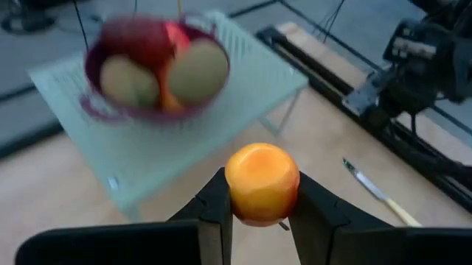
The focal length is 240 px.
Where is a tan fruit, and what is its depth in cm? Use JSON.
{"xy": [128, 82], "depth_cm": 22.1}
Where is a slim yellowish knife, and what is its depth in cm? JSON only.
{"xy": [403, 216], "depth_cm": 43.4}
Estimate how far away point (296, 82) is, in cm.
37.2
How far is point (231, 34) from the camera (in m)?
0.42
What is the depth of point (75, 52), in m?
1.71
